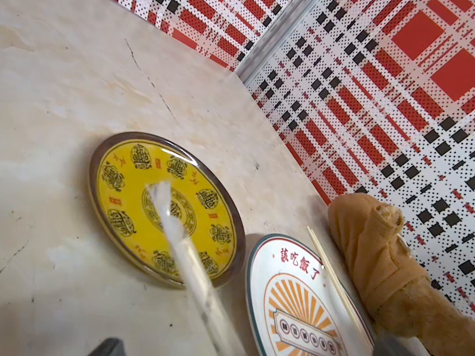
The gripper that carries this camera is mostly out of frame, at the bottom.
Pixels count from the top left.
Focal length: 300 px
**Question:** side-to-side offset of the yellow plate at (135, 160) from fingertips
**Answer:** left: 101 millimeters

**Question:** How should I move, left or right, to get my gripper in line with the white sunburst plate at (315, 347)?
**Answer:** right

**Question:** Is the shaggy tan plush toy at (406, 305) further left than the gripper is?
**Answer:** nope

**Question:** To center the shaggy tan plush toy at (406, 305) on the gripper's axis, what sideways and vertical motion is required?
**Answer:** right: 206 millimeters and down: 218 millimeters

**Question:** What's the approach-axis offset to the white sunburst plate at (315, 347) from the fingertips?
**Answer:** roughly 127 millimeters

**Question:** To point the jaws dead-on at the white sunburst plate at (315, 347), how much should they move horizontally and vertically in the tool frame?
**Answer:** right: 65 millimeters and down: 174 millimeters

